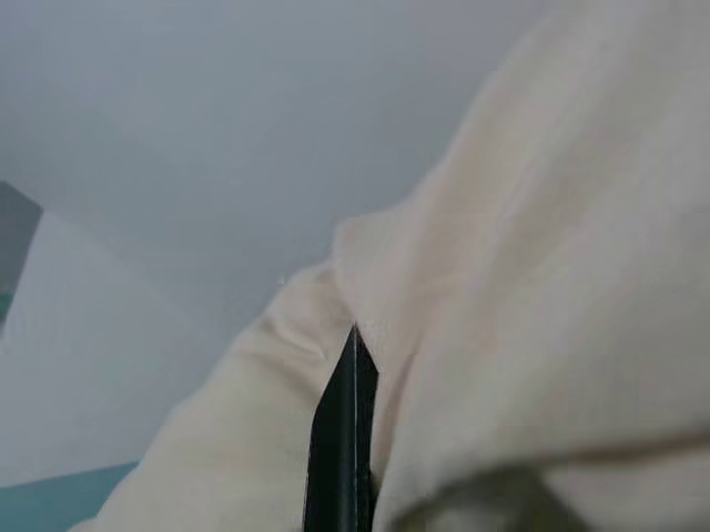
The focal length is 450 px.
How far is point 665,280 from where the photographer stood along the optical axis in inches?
2.76

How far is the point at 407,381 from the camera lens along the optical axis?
7.2 cm

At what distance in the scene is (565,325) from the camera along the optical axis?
7.3cm

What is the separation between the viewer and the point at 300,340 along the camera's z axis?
12.5cm

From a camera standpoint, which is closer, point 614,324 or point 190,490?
point 614,324

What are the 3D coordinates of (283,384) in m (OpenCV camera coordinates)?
(-0.018, 0.031, 0.115)

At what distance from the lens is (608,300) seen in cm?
7.5

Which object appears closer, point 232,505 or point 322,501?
point 322,501

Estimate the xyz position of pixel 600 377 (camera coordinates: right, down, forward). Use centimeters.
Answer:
(3.8, 1.8, 6.9)

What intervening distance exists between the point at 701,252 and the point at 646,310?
12 millimetres

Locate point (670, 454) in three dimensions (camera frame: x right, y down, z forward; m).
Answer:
(0.047, 0.029, 0.067)

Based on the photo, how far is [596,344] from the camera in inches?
2.76

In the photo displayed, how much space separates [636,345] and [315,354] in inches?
2.92

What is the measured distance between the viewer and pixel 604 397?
6.8 centimetres

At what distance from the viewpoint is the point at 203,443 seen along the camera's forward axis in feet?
0.378

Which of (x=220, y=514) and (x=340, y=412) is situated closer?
(x=340, y=412)

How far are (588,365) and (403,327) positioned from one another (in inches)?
1.15

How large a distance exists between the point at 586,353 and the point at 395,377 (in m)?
0.030

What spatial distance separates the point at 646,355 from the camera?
6.7 centimetres
